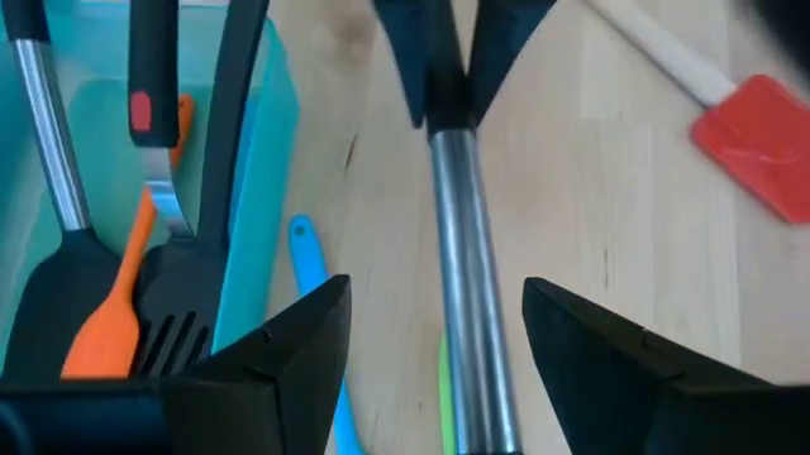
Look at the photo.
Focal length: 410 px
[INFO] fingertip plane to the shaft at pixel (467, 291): 0.6in.
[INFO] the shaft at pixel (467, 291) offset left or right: Right: 0.4in.
